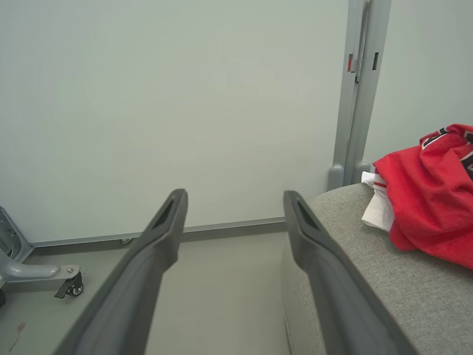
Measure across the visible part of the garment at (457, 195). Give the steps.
Physical span ~ 12.8 cm
Edge pixels: (457, 124), (457, 263)
Span in pixels = 263 - 124 = 139 px
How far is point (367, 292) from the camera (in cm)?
6.2
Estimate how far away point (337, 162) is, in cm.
63.6
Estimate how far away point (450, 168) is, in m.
0.209
